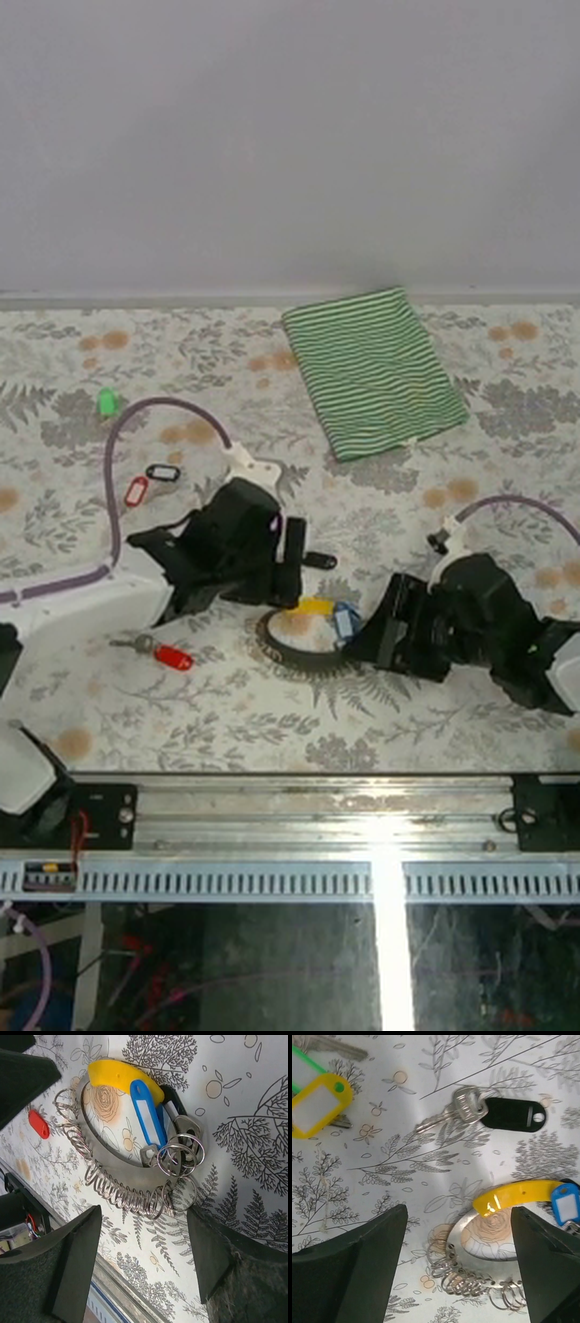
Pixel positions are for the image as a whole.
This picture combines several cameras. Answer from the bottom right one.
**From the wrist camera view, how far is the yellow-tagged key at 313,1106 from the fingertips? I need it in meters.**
0.110 m.

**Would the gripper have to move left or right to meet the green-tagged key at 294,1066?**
Left.

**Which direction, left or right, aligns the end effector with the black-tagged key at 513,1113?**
Right.

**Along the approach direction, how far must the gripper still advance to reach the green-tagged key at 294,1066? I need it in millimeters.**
60 mm.

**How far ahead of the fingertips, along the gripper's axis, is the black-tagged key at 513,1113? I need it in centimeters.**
6.2 cm.

